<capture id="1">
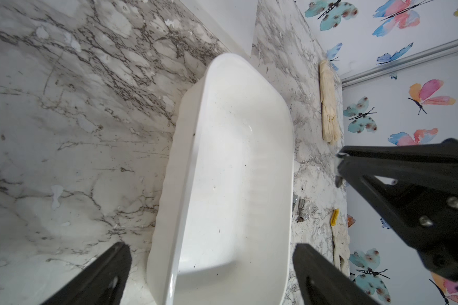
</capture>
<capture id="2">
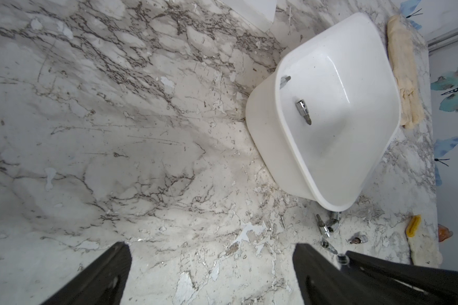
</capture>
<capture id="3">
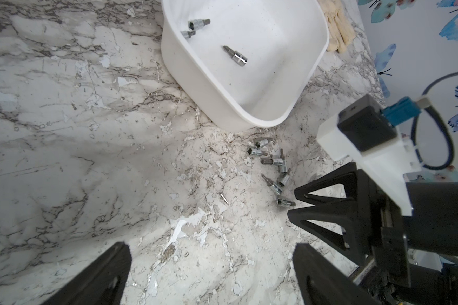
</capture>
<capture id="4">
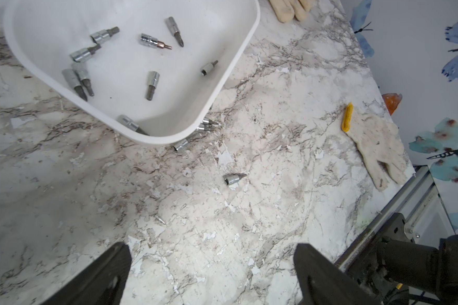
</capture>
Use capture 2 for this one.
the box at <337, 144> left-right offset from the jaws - Right 0.206 m.
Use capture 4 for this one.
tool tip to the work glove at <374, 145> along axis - 0.274 m.
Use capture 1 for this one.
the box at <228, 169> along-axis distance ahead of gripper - 0.147 m.
